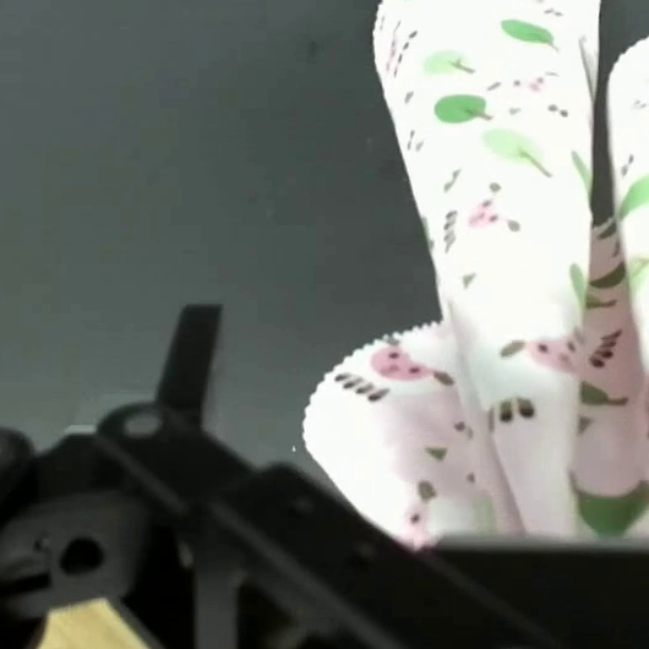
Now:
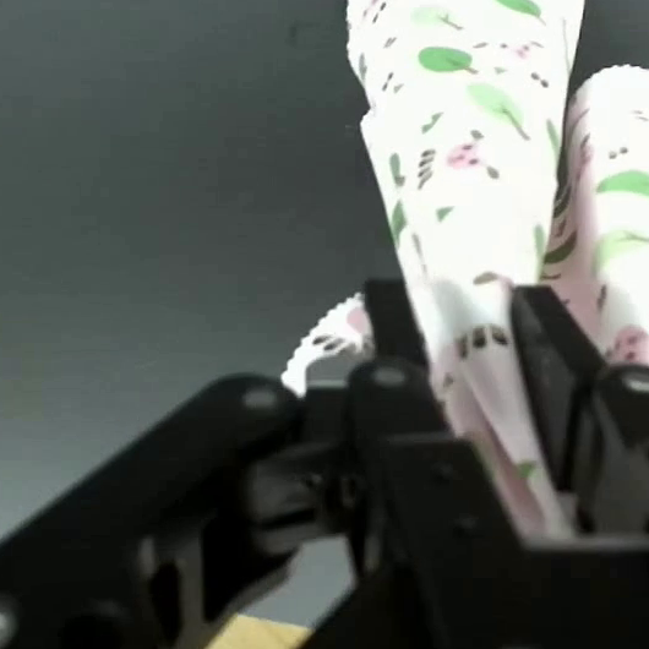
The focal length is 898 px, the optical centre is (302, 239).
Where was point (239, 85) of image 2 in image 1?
[264, 101]
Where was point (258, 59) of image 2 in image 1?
[282, 76]
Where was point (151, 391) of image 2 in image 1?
hidden
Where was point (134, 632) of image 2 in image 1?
on the gripper
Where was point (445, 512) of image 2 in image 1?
on the gripper
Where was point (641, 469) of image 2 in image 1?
on the gripper
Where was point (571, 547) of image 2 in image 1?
on the gripper
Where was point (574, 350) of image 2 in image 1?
on the gripper
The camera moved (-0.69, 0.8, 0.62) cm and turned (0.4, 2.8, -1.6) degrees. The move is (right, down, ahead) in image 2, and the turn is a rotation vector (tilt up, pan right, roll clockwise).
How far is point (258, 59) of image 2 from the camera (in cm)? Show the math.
Same point in image 1: (282, 76)
Lens distortion: small
Without the rotation = (282, 76) rotated by (-0.4, -2.8, 1.6) degrees = (243, 81)
Disparity in y = 81 - 59 = 22 px
Pixels from centre = 81 - 239 = -158 px
Depth = (focal length * move down - pixels from centre * move ahead) / disparity = (898 * 0.8 - (-158) * 0.62) / 22 = (718.4 - (-97.96)) / 22 = 816.36 / 22 = 37.1 cm
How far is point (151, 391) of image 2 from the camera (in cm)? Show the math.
Same point in image 1: hidden, so can't triangulate
Depth by eye ≈ 44.9 cm
